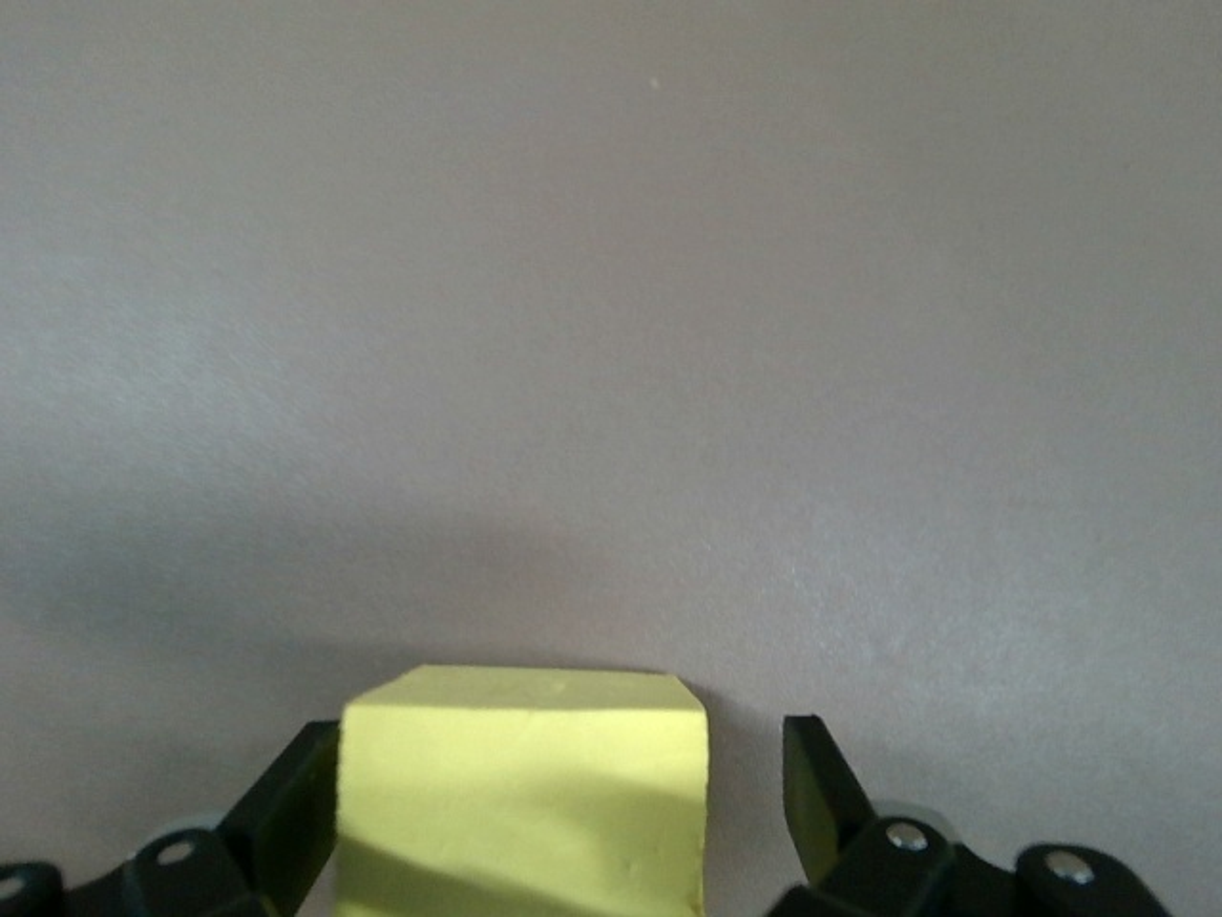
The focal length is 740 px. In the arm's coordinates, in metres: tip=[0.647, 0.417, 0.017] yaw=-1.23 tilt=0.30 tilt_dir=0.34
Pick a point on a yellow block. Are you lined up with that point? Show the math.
Yellow block: at (506, 791)
Where the gripper would land: (567, 730)
Error right in the picture ≈ -0.008 m
Error up in the picture ≈ -0.004 m
Picture right, in the arm's axes = (cos(yaw), sin(yaw)) = (cos(-1.23), sin(-1.23)) = (0.334, -0.942)
Picture up, in the arm's axes = (-sin(yaw), cos(yaw)) = (0.942, 0.334)
Move = error right × picture right + error up × picture up = -0.008 × (0.334, -0.942) + (-0.004) × (0.942, 0.334) = (-0.006, 0.006) m
Target = tip + move = (0.647, 0.417) + (-0.006, 0.006) = (0.641, 0.423) m
Length of the move = √((-0.006)² + 0.006²) = 0.008 m
Lined up (within 0.02 m)? 0.008 < 0.02, so yes
